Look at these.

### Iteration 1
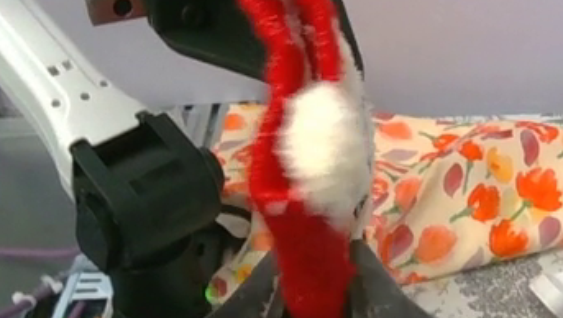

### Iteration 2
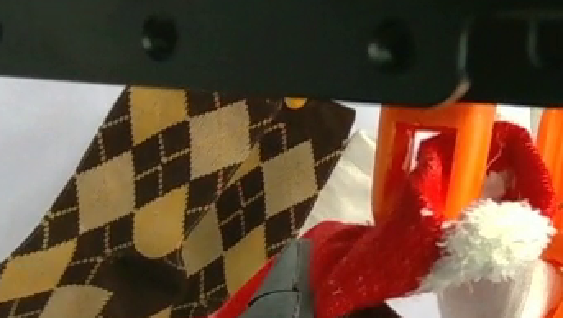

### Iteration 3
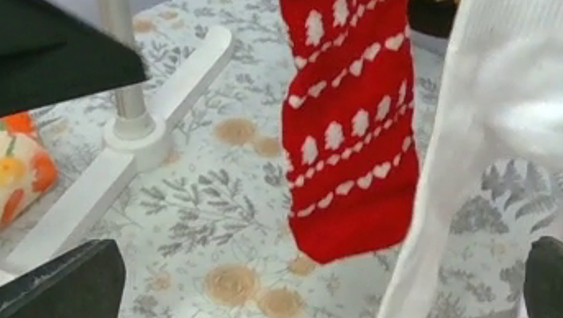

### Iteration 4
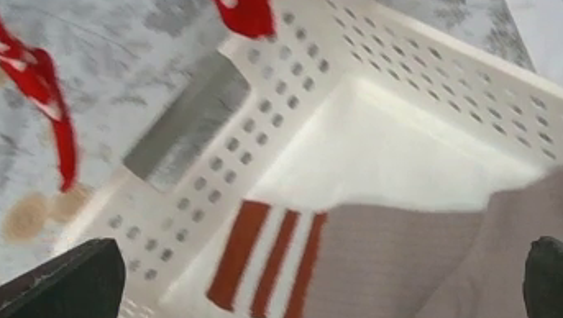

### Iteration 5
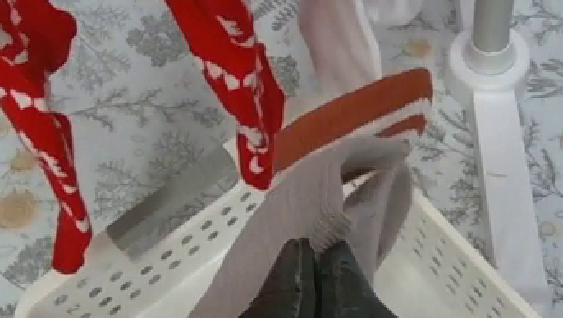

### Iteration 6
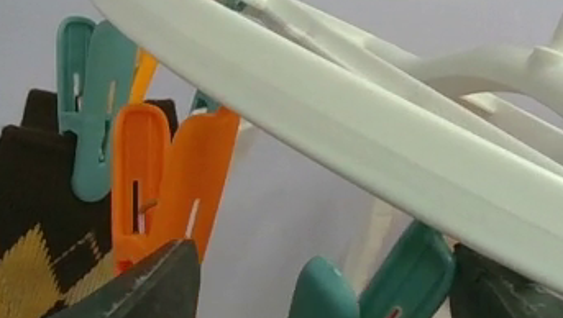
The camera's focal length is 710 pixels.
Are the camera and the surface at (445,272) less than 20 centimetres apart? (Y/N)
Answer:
Y
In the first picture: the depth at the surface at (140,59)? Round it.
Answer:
about 75 centimetres
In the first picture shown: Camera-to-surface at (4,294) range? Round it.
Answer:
about 55 centimetres
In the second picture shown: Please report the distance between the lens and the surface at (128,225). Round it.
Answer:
about 42 centimetres
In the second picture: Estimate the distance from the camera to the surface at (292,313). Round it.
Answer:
about 10 centimetres
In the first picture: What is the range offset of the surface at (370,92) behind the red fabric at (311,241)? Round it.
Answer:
about 66 centimetres
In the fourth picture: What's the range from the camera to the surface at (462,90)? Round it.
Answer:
about 36 centimetres
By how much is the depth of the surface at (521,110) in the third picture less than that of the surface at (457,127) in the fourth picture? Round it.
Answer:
11 centimetres
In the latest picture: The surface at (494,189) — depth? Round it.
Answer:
about 11 centimetres
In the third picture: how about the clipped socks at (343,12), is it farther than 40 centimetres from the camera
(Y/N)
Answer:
N
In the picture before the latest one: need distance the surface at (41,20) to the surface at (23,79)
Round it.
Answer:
about 2 centimetres
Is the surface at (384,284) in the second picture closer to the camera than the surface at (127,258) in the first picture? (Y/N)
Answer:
Y
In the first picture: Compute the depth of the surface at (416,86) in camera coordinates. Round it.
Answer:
about 75 centimetres
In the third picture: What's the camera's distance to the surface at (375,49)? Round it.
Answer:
about 32 centimetres
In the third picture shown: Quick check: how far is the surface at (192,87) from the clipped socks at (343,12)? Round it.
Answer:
about 42 centimetres
